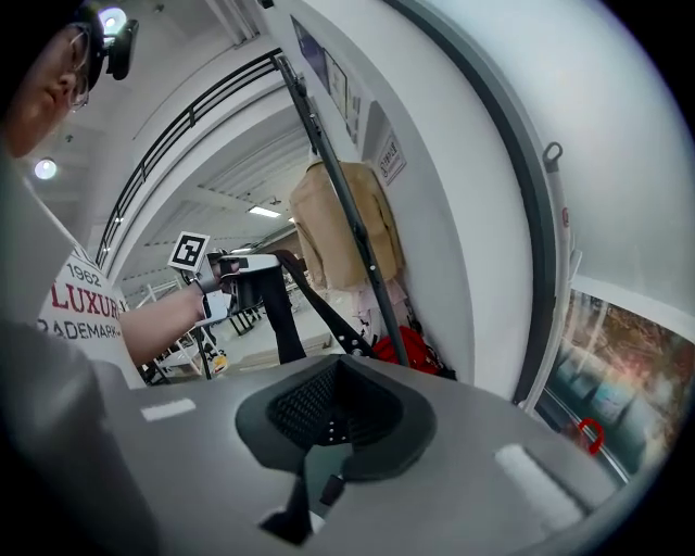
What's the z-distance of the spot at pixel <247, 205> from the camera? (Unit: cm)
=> 315.7 cm
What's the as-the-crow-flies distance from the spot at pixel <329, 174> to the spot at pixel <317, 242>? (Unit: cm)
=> 63.1 cm
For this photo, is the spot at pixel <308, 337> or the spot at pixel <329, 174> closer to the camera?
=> the spot at pixel <329, 174>
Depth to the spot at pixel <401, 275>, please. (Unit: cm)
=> 107.3 cm
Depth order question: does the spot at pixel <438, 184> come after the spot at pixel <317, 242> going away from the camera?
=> no
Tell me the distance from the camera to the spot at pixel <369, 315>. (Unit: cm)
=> 108.9 cm
